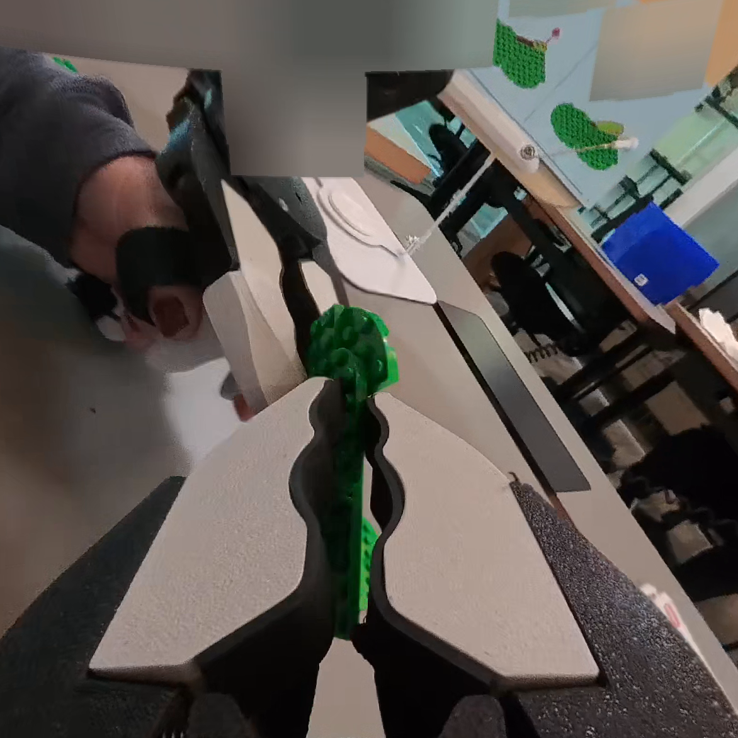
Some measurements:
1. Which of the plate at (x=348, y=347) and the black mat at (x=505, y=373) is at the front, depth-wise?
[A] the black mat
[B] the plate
[B] the plate
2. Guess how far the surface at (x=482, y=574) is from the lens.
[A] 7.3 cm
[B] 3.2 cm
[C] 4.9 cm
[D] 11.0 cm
[A] 7.3 cm
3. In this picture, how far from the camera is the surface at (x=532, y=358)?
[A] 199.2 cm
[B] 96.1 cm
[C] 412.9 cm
[A] 199.2 cm
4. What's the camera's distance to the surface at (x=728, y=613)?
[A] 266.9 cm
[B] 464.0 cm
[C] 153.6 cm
[A] 266.9 cm
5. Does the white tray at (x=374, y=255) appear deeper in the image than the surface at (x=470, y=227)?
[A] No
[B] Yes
[A] No
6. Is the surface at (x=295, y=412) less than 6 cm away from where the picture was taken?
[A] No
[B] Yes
[A] No
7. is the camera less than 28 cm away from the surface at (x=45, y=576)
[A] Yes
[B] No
[A] Yes
